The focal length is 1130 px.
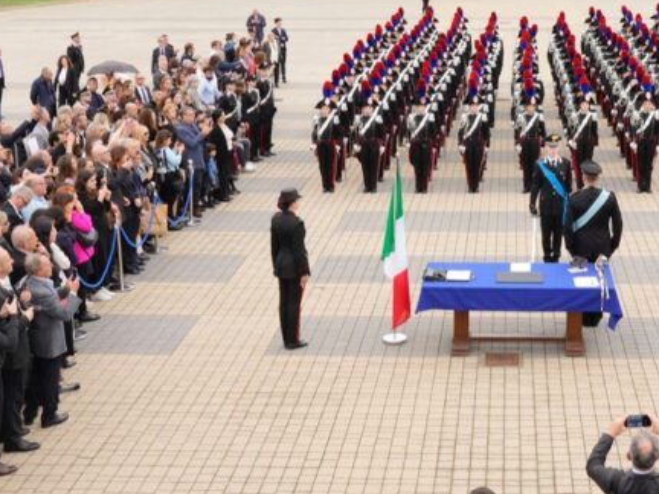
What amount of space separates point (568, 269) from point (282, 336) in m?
3.06

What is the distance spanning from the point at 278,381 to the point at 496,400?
6.99 ft

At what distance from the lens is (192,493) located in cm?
895

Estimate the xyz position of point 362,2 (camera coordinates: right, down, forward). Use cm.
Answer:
(156, -1151, 5281)

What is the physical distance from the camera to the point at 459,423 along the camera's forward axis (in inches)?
387

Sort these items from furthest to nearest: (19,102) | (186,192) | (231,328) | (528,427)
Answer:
(19,102) > (186,192) > (231,328) > (528,427)

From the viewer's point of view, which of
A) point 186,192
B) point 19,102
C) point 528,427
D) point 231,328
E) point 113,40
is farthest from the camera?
point 113,40

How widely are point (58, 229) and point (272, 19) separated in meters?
35.4

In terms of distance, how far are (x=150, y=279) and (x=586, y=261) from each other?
18.1 feet

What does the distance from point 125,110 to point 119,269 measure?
3891 mm

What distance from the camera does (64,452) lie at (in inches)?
389

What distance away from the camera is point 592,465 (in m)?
6.12

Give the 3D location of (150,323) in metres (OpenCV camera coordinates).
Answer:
(-1.94, 0.84, 12.86)

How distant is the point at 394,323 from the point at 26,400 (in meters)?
3.56

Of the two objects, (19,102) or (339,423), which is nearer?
(339,423)

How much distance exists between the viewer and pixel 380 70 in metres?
21.2

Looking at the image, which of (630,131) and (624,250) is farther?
(630,131)

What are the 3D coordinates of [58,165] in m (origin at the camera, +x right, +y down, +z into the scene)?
(-3.10, -0.96, 13.57)

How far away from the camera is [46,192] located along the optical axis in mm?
13169

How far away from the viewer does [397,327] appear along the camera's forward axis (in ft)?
38.6

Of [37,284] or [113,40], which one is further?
[113,40]

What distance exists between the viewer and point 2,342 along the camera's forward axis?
9209 mm

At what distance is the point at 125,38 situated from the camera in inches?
1584
